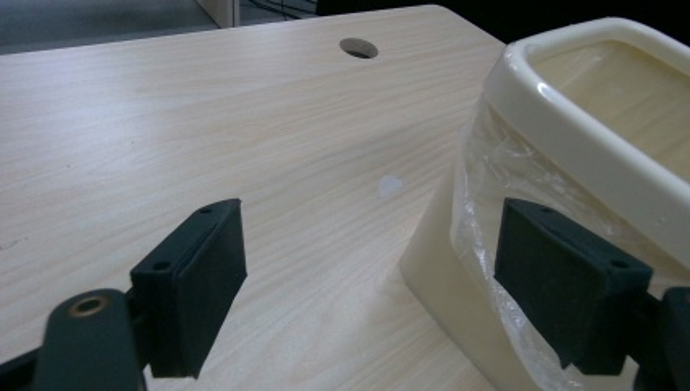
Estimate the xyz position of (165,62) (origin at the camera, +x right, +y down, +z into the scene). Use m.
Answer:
(-0.174, -0.129, 0.339)

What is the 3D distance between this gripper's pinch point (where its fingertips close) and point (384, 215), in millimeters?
158

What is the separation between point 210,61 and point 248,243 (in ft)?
0.726

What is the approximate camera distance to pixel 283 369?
188mm

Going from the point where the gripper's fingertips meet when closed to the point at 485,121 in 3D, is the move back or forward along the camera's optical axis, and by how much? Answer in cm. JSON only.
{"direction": "forward", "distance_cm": 2.6}

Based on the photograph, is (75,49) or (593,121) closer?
(593,121)

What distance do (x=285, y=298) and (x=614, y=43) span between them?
246 mm

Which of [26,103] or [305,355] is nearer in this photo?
[305,355]

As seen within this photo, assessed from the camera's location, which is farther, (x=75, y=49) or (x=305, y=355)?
(x=75, y=49)

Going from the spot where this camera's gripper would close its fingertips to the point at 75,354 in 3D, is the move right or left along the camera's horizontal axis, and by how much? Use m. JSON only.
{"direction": "left", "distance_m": 0.048}

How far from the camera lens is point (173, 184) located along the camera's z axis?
249 mm

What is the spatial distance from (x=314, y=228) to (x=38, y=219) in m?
0.170

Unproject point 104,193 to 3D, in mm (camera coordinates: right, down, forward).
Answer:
(-160, -2, 234)

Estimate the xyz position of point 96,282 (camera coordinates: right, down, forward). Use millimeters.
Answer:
(-139, 49, 196)

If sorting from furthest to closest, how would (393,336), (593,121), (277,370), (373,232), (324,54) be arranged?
1. (324,54)
2. (373,232)
3. (393,336)
4. (277,370)
5. (593,121)

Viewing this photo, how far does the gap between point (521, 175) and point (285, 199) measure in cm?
17.1

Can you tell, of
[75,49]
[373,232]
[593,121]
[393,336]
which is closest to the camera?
[593,121]

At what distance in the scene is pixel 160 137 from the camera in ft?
0.905

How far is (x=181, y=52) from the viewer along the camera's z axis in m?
0.355

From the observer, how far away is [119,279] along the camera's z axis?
0.200 metres

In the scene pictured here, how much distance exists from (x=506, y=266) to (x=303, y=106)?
0.279 m

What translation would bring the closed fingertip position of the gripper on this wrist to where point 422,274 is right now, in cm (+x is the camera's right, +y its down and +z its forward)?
(3.8, 4.1, 10.5)

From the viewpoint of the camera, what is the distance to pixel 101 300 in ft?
0.202

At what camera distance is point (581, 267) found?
0.224 ft

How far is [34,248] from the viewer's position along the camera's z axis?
202 millimetres

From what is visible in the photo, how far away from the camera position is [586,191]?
0.116 meters

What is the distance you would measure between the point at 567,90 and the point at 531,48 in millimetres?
106
